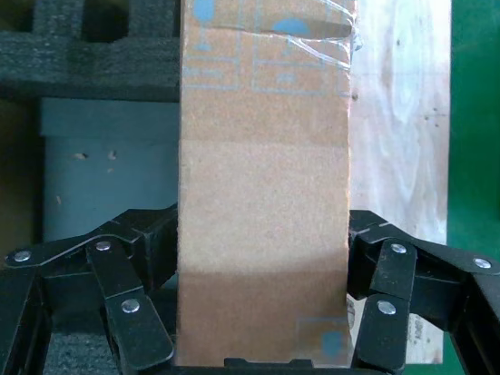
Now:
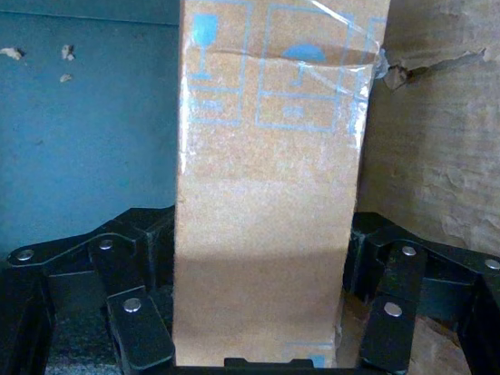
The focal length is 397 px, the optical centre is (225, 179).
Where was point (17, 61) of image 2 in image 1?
[82, 161]
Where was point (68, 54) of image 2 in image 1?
[112, 156]
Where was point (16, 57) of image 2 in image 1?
[82, 158]
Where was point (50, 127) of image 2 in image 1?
[100, 200]
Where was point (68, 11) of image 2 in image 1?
[114, 135]
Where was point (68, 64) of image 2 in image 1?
[112, 162]
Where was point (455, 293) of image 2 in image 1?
on the gripper
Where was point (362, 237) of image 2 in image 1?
on the gripper
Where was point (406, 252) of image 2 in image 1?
on the gripper
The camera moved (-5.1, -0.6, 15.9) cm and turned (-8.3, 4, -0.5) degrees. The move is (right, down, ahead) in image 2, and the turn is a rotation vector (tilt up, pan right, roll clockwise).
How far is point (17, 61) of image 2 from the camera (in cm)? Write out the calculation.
In image 1: (82, 161)
Lens distortion: small
Without the rotation = (82, 161) rotated by (8.3, -4, 0.5) degrees = (47, 100)
Shift in y = 100 − 61 = 39 px
Pixels from centre = 100 − 179 = -79 px
Depth = (focal length × move down − pixels from centre × move ahead) ÷ shift = (397 × (-0.6) − (-79) × 15.9) ÷ 39 = (-238.2 − (-1256.1)) ÷ 39 = 1017.9 ÷ 39 = 26.1 cm
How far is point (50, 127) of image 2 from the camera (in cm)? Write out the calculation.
In image 1: (100, 200)
Lens distortion: small
Without the rotation = (100, 200) rotated by (8.3, -4, 0.5) degrees = (68, 141)
Shift in x = 68 − 50 = 18 px
Pixels from centre = 68 − 225 = -157 px
Depth = (focal length × move right − pixels from centre × move ahead) ÷ shift = (397 × (-5.1) − (-157) × 15.9) ÷ 18 = (-2024.7 − (-2496.3)) ÷ 18 = 471.6 ÷ 18 = 26.2 cm
